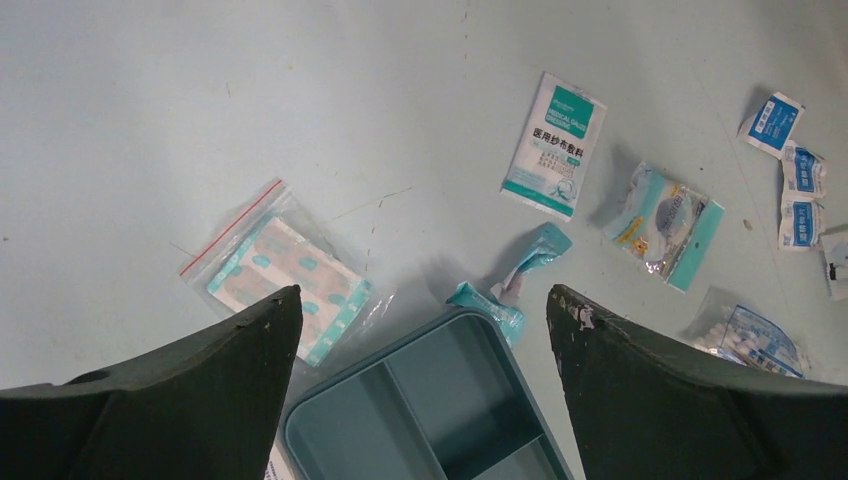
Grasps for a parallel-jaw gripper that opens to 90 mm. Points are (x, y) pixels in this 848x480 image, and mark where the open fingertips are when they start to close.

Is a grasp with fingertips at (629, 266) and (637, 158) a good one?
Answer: Yes

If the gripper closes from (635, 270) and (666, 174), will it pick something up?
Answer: Yes

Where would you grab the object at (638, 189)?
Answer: [[641, 272], [671, 175]]

